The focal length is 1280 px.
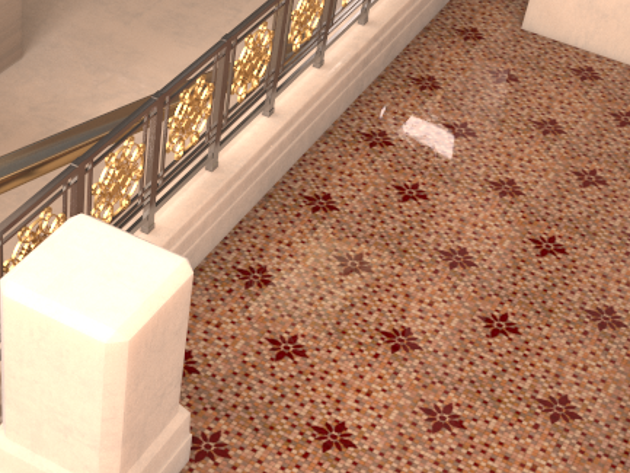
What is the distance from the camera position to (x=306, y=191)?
5.04 metres

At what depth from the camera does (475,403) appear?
4.25 m

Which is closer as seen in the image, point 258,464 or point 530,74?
point 258,464

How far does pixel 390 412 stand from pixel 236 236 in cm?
98

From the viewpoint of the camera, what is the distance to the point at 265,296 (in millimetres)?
4515

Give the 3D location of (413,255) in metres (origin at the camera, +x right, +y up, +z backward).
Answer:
(0.36, -0.07, -4.82)

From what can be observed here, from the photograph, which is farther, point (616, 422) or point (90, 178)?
point (616, 422)

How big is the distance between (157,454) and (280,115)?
1768 mm

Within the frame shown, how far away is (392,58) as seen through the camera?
590 cm

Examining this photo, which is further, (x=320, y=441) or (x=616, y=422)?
(x=616, y=422)

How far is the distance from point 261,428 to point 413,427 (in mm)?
495

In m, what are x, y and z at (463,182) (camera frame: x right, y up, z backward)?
(0.59, 0.21, -5.24)

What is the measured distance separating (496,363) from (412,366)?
0.97 feet

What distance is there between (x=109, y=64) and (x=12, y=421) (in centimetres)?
807

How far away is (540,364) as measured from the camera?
175 inches

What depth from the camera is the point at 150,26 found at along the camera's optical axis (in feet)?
38.7

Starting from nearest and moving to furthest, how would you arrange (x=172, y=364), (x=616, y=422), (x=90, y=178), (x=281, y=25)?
(x=172, y=364) < (x=90, y=178) < (x=616, y=422) < (x=281, y=25)

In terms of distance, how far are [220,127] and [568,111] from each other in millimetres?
1901

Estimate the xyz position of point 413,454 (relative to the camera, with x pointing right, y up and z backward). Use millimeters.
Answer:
(307, -683, -4029)

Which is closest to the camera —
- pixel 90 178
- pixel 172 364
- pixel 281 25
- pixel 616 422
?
pixel 172 364

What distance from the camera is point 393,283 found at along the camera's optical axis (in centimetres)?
468

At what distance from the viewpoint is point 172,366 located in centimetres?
347

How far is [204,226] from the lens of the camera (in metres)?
4.52
